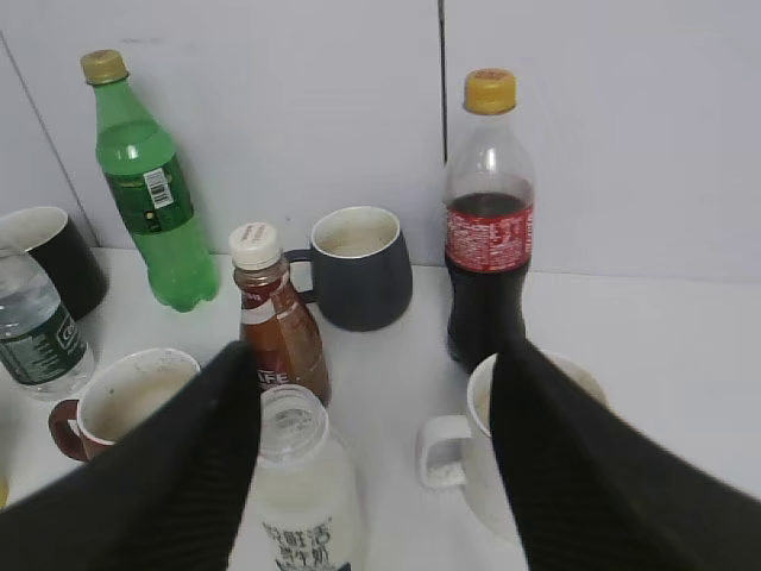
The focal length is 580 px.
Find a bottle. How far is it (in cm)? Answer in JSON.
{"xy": [136, 154], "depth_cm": 45.6}
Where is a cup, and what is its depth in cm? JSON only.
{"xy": [127, 391], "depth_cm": 40.0}
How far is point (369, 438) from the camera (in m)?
0.415
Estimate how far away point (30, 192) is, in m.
0.623
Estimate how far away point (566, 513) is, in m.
0.081
